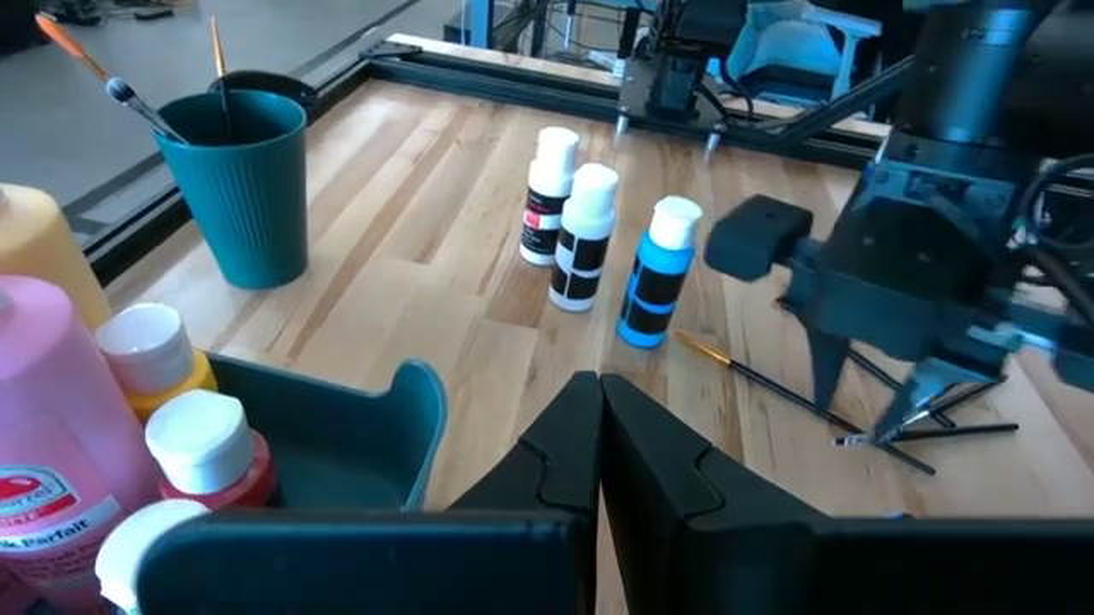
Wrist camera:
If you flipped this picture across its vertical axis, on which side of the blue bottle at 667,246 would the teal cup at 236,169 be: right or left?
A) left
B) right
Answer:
B
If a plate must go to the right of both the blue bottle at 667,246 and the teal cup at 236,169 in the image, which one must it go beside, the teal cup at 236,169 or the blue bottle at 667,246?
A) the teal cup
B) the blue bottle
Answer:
B
